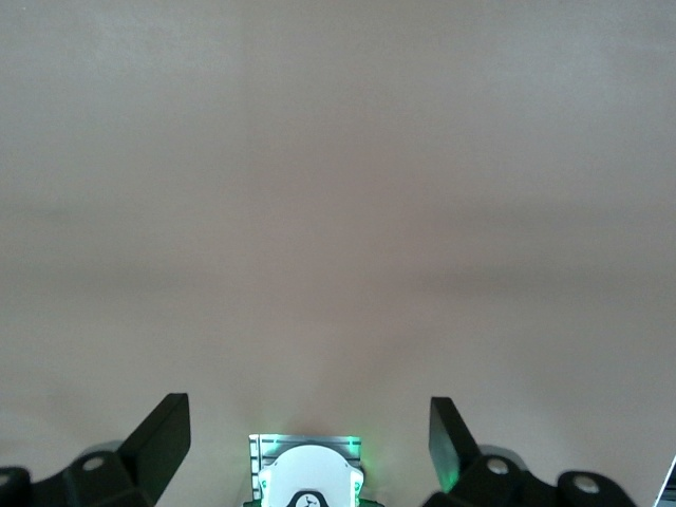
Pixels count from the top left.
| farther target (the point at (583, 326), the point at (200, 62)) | the point at (583, 326) |
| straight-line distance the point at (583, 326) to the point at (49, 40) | 84.7 centimetres |
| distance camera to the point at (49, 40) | 50.2 centimetres |
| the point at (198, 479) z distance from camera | 74.5 centimetres |
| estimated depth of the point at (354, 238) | 58.9 centimetres |
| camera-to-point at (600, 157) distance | 55.3 centimetres |
